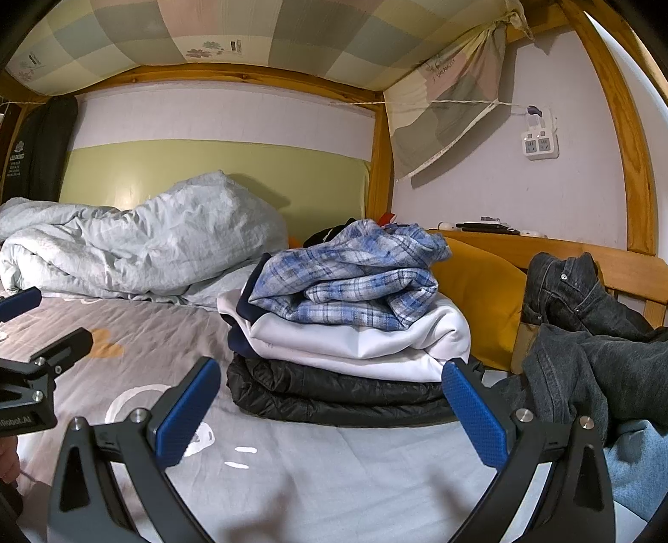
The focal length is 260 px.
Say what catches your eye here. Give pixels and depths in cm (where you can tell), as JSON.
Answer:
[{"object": "blue plaid shirt", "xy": [355, 275], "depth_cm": 24.7}, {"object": "wall socket", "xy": [538, 143]}, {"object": "black padded jacket", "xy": [334, 391], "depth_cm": 22.8}, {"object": "white garment", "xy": [367, 340], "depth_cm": 23.3}, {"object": "orange pillow", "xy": [478, 285], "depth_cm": 37.3}, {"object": "tied checked curtain", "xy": [453, 104], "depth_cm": 59.8}]

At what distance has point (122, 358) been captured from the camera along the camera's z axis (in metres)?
0.277

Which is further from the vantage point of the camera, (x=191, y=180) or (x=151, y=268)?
(x=191, y=180)

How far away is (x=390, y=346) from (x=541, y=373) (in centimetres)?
18.2

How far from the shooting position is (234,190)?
587 mm

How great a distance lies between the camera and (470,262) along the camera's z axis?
40.3 centimetres

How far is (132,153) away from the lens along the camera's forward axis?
74.2 cm

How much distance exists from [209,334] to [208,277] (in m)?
0.173

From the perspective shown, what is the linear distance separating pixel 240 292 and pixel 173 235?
1.236 feet

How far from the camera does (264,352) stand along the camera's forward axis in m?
0.241

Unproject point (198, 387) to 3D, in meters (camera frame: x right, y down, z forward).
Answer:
(-0.047, 0.040, 0.076)

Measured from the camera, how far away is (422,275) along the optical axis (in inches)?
8.82

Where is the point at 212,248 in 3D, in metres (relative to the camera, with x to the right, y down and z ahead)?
(-0.275, -0.055, 0.547)

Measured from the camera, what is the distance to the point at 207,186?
1.881ft

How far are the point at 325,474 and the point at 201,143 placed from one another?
1.082 m

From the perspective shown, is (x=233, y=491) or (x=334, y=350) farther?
(x=334, y=350)

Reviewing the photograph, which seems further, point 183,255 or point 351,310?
point 183,255

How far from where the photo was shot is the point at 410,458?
179mm
